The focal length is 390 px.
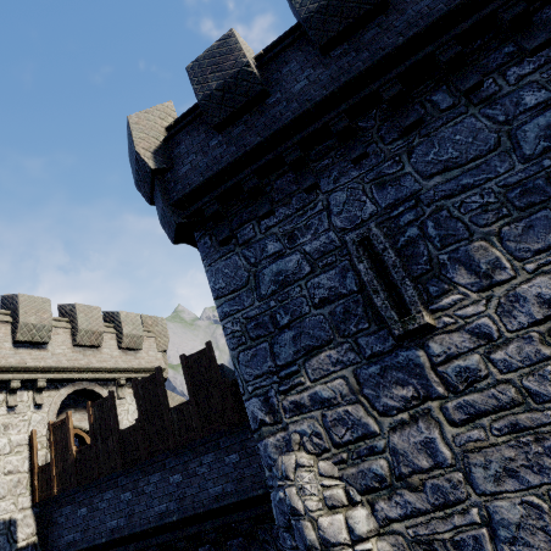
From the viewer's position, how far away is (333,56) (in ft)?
23.7

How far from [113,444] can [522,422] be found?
10.4 meters

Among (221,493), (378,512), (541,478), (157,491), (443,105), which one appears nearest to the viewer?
(541,478)

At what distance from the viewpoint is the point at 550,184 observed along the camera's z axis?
581 centimetres

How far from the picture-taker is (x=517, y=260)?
5.81 meters

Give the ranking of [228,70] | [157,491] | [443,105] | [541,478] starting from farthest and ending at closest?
[157,491], [228,70], [443,105], [541,478]

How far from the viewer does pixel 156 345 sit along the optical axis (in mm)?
20488

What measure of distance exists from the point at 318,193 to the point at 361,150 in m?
1.05

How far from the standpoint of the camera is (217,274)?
26.2 feet

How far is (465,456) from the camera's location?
566 cm

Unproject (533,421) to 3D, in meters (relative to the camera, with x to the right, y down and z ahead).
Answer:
(3.18, 1.78, 5.43)

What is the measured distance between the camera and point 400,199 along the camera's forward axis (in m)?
6.66

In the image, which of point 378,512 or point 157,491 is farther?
point 157,491

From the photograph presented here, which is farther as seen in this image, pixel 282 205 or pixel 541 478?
pixel 282 205

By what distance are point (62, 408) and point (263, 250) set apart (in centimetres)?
1303

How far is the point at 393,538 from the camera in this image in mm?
5832

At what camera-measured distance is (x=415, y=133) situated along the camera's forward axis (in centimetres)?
677

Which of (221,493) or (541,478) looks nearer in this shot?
(541,478)

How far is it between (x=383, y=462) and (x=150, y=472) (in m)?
7.64

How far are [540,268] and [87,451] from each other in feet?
41.1

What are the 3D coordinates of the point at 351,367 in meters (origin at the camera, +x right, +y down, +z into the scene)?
(1.16, 1.42, 6.49)

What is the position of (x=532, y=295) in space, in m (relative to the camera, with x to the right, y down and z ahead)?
(3.39, 0.23, 5.67)

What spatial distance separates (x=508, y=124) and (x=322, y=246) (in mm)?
3371
